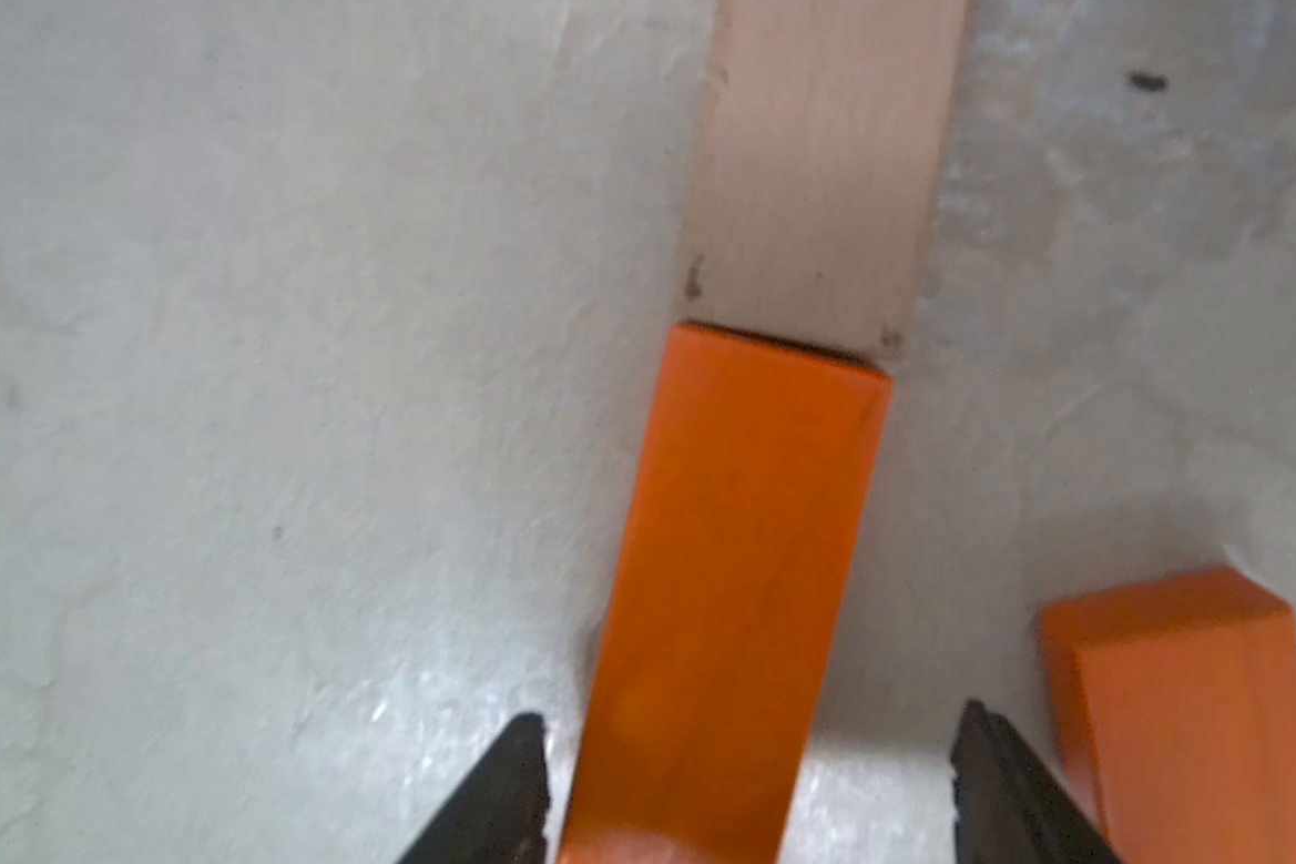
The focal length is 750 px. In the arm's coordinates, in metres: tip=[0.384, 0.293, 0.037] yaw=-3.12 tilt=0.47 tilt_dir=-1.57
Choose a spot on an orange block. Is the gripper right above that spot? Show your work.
Orange block: pixel (764, 416)
Where the gripper would land: (760, 776)
Error right in the image ~ 0.000 m
Error up in the image ~ 0.043 m
Image right, in the arm's axes = (cos(yaw), sin(yaw)) = (cos(-3.12), sin(-3.12)) = (-1.000, -0.022)
Image up, in the arm's axes = (-sin(yaw), cos(yaw)) = (0.022, -1.000)
Move = error right * image right + error up * image up = 0.000 * (-1.000, -0.022) + 0.043 * (0.022, -1.000) = (0.001, -0.043) m
Target = tip + move = (0.384, 0.293) + (0.001, -0.043) = (0.385, 0.250) m
Length of the move = sqrt(0.001**2 + (-0.043)**2) = 0.043 m
Lined up (within 0.02 m)? 0.043 >= 0.02, so no
